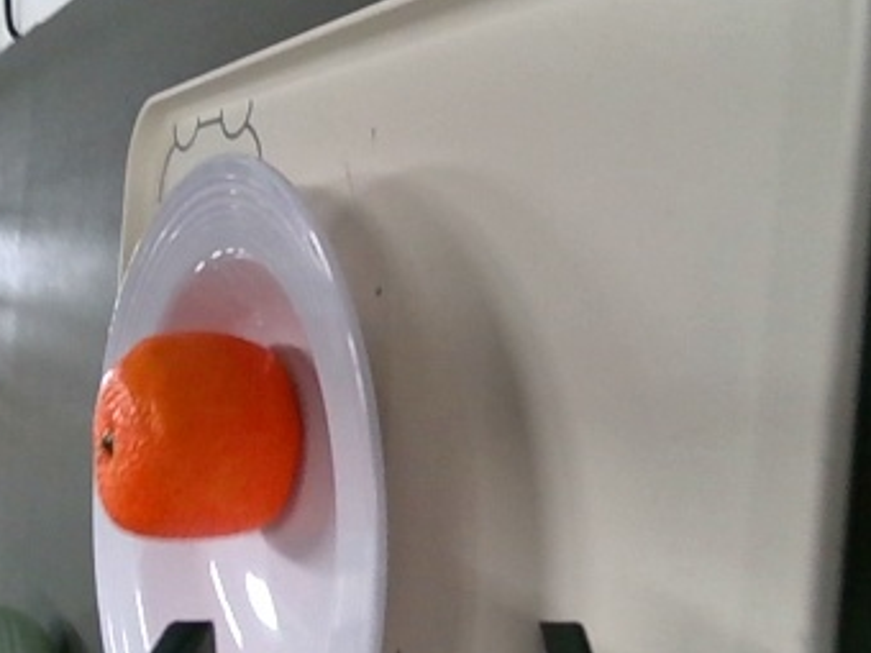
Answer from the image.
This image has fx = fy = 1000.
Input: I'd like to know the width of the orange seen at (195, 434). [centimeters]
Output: 6.2cm
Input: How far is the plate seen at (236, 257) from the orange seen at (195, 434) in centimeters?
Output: 5.6cm
